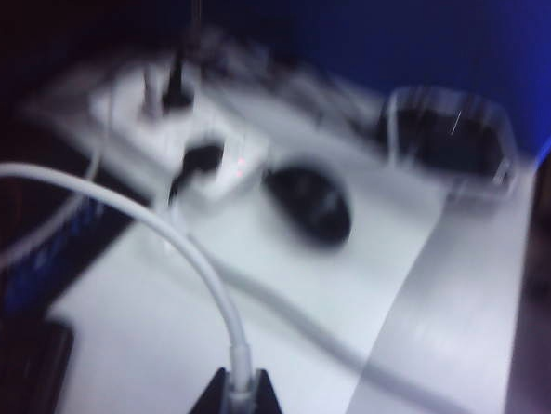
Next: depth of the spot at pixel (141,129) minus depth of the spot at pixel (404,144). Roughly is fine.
-0.07 m
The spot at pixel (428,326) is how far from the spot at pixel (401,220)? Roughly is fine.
0.11 m
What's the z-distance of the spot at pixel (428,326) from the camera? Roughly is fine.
0.37 m
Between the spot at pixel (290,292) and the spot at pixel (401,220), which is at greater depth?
The spot at pixel (401,220)
